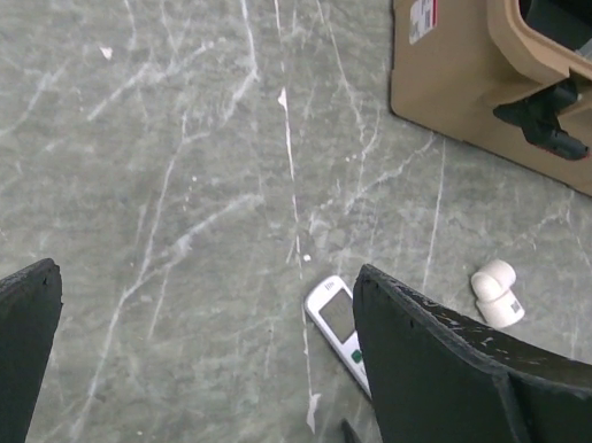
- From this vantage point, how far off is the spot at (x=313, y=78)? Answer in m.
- The camera sees the spot at (x=313, y=78) at a depth of 0.532 m.
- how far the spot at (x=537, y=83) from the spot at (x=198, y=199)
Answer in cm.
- Straight-line distance, the spot at (x=537, y=83) to the spot at (x=198, y=199): 31.3 cm.
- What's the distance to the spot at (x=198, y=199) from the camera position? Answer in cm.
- The spot at (x=198, y=199) lies at roughly 42.6 cm from the camera.
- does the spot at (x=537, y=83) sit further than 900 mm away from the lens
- no
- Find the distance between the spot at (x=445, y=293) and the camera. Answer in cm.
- The spot at (x=445, y=293) is at a depth of 54.9 cm.
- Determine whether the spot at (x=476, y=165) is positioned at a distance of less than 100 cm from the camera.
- yes
